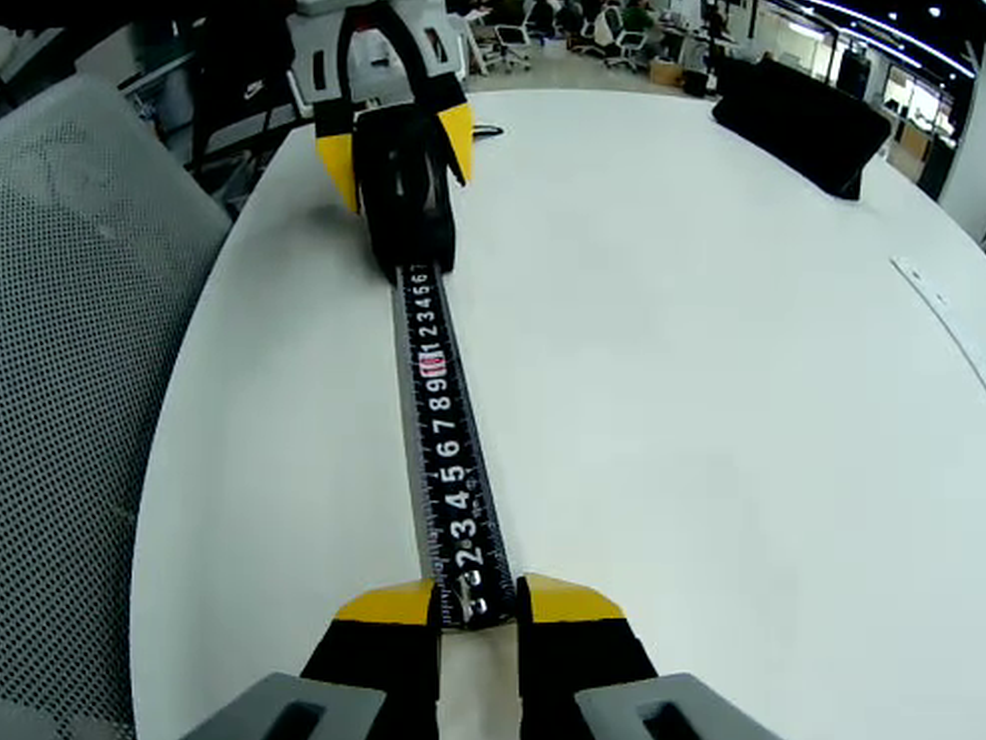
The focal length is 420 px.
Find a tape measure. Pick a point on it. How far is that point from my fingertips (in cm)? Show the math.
Where the fingertips would meet: pixel (481, 575), depth ≈ 12.5 cm
Tape measure: pixel (444, 449), depth ≈ 14.8 cm
Forward = object depth - fingertip depth = 14.8 - 12.5 = 2.3 cm
Right of the fingertips ≈ -1.3 cm
Down from the fingertips ≈ -3.8 cm
Distance = √(forward² + right² + down²) = √(2.3² + (-1.3)² + (-3.8)²) = 4.6 cm
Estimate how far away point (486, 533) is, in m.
0.128
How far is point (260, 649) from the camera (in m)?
0.113
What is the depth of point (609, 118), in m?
0.403
